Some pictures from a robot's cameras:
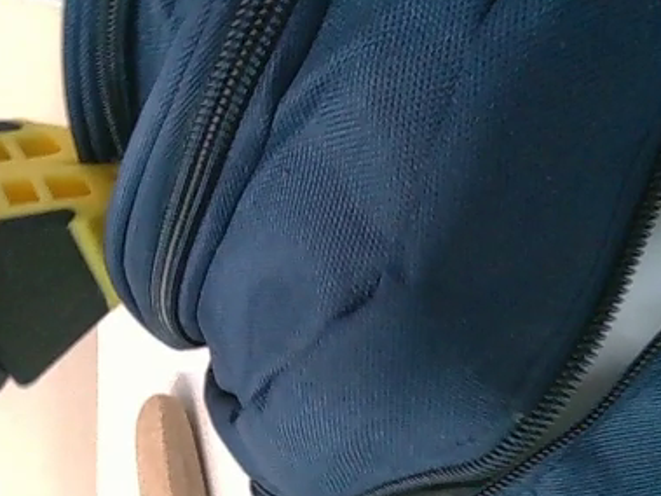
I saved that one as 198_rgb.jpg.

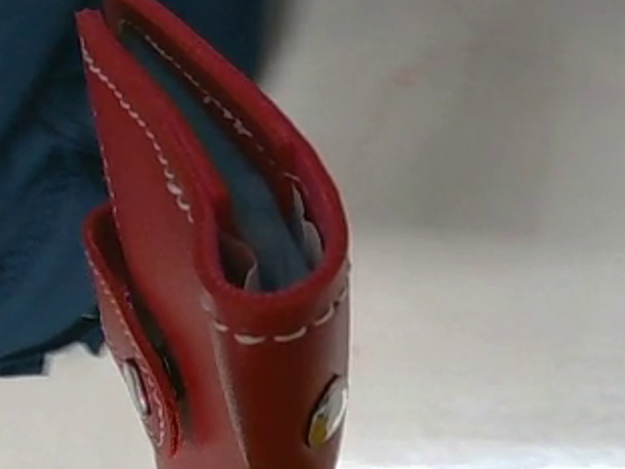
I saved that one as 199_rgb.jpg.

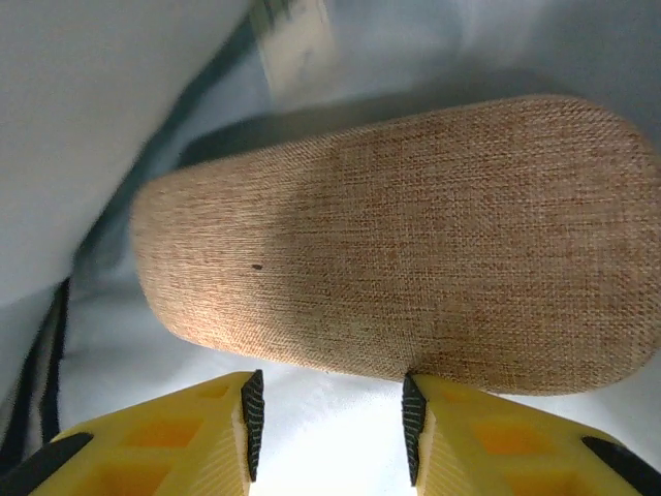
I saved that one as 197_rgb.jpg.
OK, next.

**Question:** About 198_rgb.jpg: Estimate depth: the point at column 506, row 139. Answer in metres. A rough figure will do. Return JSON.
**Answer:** {"answer_m": 0.11}

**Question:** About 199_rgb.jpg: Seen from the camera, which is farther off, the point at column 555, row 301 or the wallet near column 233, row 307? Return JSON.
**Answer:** {"answer": "point at column 555, row 301"}

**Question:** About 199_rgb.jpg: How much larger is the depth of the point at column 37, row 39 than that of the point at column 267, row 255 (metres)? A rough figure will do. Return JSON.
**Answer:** {"answer_m": 0.10}

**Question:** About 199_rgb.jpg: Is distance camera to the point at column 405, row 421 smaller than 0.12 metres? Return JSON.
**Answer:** {"answer": false}

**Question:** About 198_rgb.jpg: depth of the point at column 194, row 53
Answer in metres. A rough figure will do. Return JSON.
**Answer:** {"answer_m": 0.13}

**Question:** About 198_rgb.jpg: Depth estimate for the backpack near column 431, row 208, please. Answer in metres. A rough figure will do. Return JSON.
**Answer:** {"answer_m": 0.12}

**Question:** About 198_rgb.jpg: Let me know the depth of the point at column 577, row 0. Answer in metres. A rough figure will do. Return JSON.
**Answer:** {"answer_m": 0.11}

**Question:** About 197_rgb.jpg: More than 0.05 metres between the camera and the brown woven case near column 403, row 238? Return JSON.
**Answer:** {"answer": true}

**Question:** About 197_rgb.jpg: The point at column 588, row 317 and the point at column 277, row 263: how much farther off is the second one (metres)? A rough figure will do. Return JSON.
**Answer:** {"answer_m": 0.03}

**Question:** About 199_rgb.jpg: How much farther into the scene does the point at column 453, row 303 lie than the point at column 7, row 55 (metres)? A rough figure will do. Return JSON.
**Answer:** {"answer_m": 0.03}

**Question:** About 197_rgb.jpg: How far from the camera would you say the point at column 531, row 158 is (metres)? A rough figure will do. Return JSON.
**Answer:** {"answer_m": 0.08}

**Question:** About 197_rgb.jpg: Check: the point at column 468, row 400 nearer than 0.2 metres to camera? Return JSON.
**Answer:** {"answer": true}

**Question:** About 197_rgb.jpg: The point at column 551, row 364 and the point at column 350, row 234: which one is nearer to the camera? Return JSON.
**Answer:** {"answer": "point at column 551, row 364"}

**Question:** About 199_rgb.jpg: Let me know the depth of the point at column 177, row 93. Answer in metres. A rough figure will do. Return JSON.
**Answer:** {"answer_m": 0.09}

